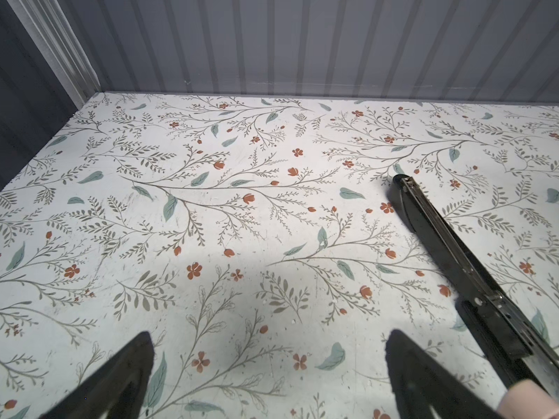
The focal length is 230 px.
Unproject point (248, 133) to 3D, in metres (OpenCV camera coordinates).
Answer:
(-0.051, -0.114, 0.378)

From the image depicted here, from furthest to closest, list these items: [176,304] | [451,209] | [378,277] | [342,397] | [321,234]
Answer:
[451,209] → [321,234] → [378,277] → [176,304] → [342,397]

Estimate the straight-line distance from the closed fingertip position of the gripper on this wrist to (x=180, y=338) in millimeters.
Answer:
150

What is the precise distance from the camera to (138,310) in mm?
217

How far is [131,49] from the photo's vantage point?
432 millimetres

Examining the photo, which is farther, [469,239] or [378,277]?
[469,239]

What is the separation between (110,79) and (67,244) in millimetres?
382

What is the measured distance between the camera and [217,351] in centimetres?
20.1

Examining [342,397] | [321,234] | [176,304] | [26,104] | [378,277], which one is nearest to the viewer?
[342,397]

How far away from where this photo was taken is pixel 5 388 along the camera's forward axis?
0.587 feet

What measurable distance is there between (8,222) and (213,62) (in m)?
0.39

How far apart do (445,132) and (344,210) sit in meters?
0.24

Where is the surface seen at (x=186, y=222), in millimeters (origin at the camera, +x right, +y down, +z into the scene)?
(-112, 15, 276)

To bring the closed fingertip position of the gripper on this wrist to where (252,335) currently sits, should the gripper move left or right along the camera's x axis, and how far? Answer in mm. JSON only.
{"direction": "left", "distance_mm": 20}

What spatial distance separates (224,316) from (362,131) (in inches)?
12.88

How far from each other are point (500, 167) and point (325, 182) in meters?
0.25

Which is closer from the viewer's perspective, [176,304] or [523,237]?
[176,304]

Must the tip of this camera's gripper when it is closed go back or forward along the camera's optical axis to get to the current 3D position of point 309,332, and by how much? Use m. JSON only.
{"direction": "forward", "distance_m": 0.118}

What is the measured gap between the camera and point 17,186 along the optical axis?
302 mm

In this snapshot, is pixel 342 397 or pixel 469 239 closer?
pixel 342 397

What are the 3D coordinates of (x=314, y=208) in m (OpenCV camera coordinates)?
(0.042, 0.000, 0.293)

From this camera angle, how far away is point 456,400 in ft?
0.21

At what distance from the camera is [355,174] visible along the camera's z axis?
33.1 centimetres

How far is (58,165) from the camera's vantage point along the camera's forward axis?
0.33 metres

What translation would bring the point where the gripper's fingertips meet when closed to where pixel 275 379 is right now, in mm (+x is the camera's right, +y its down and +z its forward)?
(1, 78, 97)

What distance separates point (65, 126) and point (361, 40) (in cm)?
52.3

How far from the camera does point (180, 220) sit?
278 millimetres
